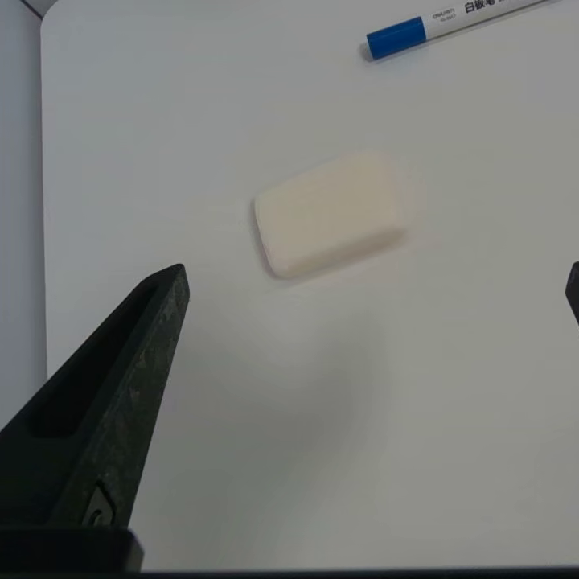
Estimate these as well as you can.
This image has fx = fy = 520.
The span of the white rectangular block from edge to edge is 6.0 centimetres.
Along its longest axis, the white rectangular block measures 8.6 centimetres.
